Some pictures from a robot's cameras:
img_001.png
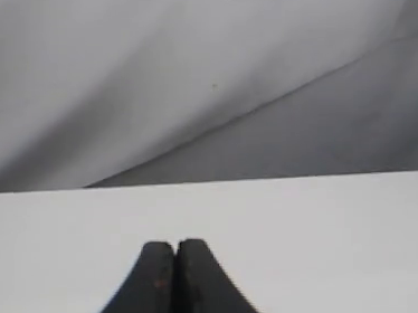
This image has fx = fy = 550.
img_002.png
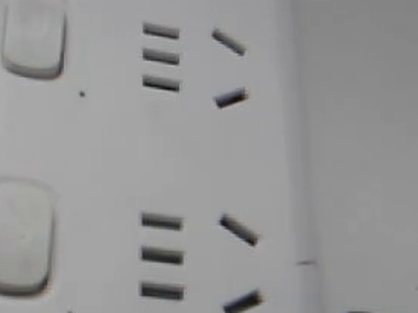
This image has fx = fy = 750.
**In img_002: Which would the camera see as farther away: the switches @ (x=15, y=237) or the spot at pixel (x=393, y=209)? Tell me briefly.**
Farther: the spot at pixel (x=393, y=209)

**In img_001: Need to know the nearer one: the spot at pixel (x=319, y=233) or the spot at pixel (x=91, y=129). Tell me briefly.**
Closer: the spot at pixel (x=319, y=233)

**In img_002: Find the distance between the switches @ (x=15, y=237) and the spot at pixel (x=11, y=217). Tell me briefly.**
Roughly 0.004 m.

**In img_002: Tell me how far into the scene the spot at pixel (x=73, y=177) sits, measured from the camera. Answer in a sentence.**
I'd say 0.128 m.

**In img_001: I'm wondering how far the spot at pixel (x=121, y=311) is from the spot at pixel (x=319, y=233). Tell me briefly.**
About 0.534 m, straight-line.

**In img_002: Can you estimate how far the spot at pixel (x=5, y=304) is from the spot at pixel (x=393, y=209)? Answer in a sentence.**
I get 0.112 m.

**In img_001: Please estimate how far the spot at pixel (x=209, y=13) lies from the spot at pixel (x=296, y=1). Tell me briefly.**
Looks like 0.148 m.

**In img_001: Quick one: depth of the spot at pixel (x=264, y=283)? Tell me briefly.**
Somewhere near 0.512 m.

